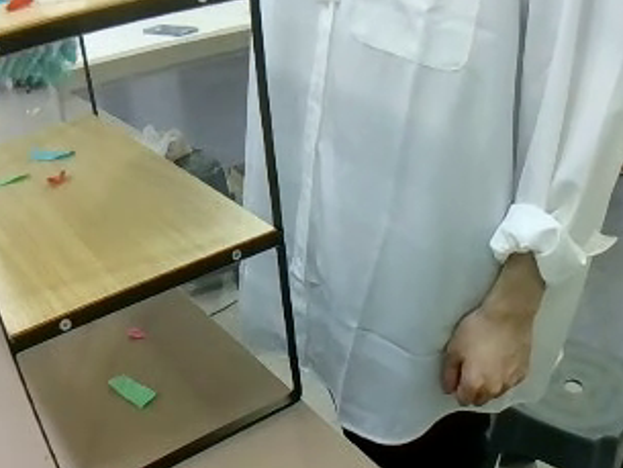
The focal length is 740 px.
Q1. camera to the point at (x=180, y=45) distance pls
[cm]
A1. Somewhere near 190.7 cm.

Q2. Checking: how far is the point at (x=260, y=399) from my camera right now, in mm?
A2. 613 mm from the camera.

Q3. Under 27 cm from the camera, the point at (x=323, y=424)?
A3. no

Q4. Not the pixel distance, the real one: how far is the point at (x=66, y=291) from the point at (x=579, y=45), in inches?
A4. approx 16.6 in

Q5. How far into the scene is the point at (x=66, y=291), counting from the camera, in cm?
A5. Depth: 47.7 cm.

